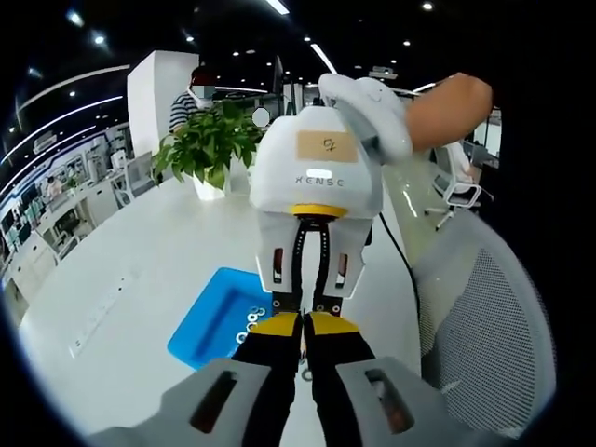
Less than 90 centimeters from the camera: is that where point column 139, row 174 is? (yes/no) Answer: no
